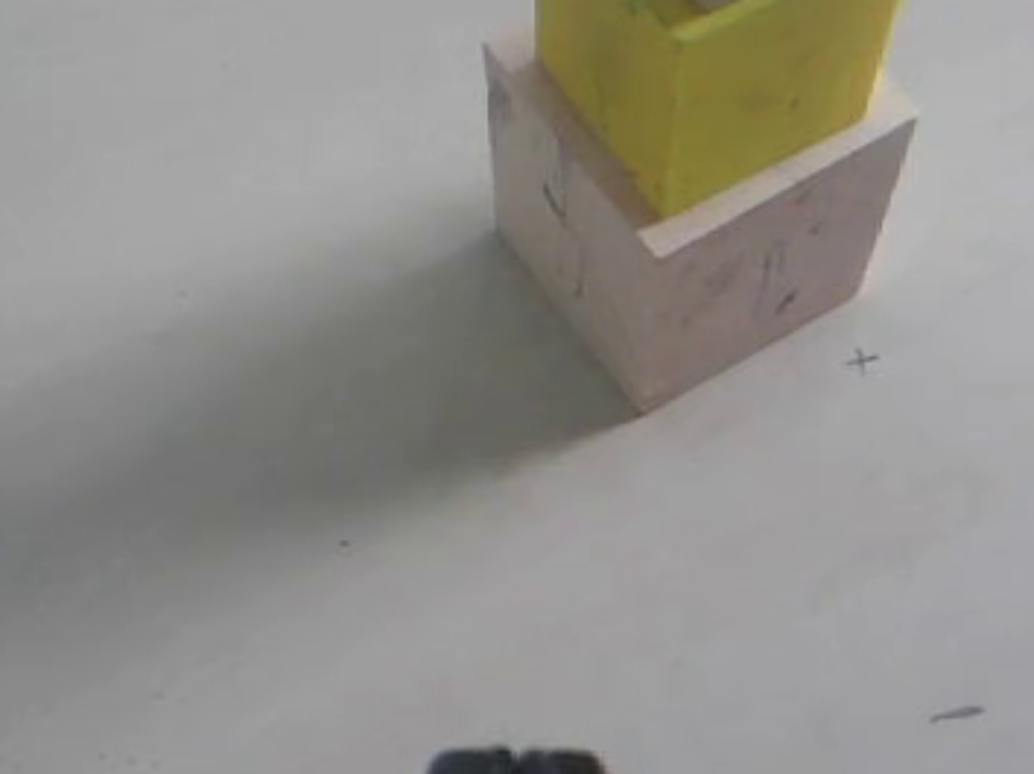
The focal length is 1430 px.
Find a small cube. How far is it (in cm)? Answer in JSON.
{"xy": [684, 293], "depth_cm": 36.1}
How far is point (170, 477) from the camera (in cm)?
40.6
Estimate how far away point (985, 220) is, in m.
0.436
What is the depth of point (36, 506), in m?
0.402
